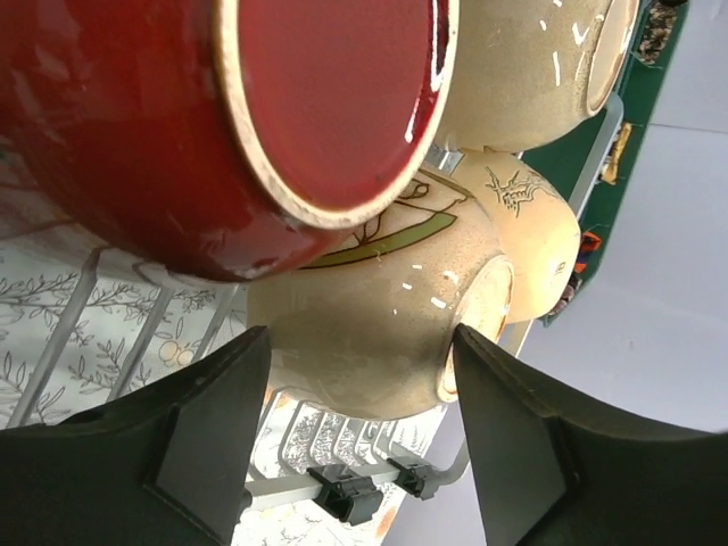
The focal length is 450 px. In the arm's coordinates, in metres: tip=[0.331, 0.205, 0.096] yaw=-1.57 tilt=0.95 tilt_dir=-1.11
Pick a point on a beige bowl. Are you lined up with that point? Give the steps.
Beige bowl: pixel (362, 321)
Spot straight below the gripper: (360, 335)
Offset right in the image: about -0.007 m
Offset up in the image: about 0.013 m
Image right, in the arm's axes = (cos(yaw), sin(yaw)) = (cos(-1.57), sin(-1.57)) = (0.001, -1.000)
Image up, in the arm's axes = (-sin(yaw), cos(yaw)) = (1.000, 0.001)
Move = offset right * image right + offset up * image up = -0.007 * (0.001, -1.000) + 0.013 * (1.000, 0.001) = (0.013, 0.007) m
New position = tip + move = (0.331, 0.205) + (0.013, 0.007) = (0.344, 0.212) m
Distance to move = sqrt(0.013^2 + 0.007^2) = 0.015 m
Lined up (within 0.02 m)? 0.015 < 0.02, so yes
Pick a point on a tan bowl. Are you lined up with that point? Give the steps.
Tan bowl: pixel (537, 224)
Spot straight below the gripper: (360, 335)
Offset right in the image: about 0.132 m
Offset up in the image: about 0.001 m
Image right, in the arm's axes = (cos(yaw), sin(yaw)) = (cos(-1.57), sin(-1.57)) = (0.001, -1.000)
Image up, in the arm's axes = (-sin(yaw), cos(yaw)) = (1.000, 0.001)
Move = offset right * image right + offset up * image up = 0.132 * (0.001, -1.000) + 0.001 * (1.000, 0.001) = (0.001, -0.132) m
New position = tip + move = (0.331, 0.205) + (0.001, -0.132) = (0.332, 0.073) m
Distance to move = sqrt(0.001^2 + (-0.132)^2) = 0.132 m
Lined up (within 0.02 m)? 0.132 >= 0.02, so no
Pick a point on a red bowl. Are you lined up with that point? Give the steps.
Red bowl: pixel (221, 137)
Spot straight below the gripper: (360, 335)
Offset right in the image: about -0.059 m
Offset up in the image: about 0.077 m
Image right, in the arm's axes = (cos(yaw), sin(yaw)) = (cos(-1.57), sin(-1.57)) = (0.001, -1.000)
Image up, in the arm's axes = (-sin(yaw), cos(yaw)) = (1.000, 0.001)
Move = offset right * image right + offset up * image up = -0.059 * (0.001, -1.000) + 0.077 * (1.000, 0.001) = (0.077, 0.059) m
New position = tip + move = (0.331, 0.205) + (0.077, 0.059) = (0.408, 0.264) m
Distance to move = sqrt(0.077^2 + 0.059^2) = 0.097 m
Lined up (within 0.02 m)? 0.097 >= 0.02, so no
